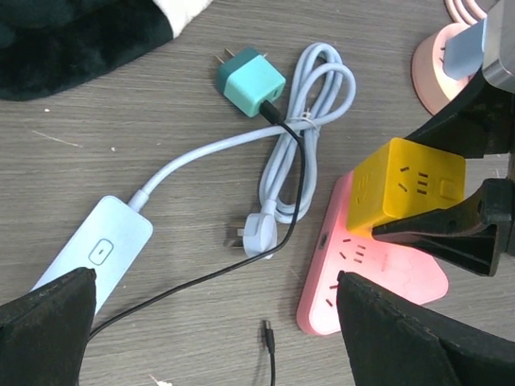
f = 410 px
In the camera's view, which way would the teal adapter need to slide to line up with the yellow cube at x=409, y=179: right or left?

right

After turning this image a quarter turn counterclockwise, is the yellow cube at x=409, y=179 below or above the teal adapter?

above

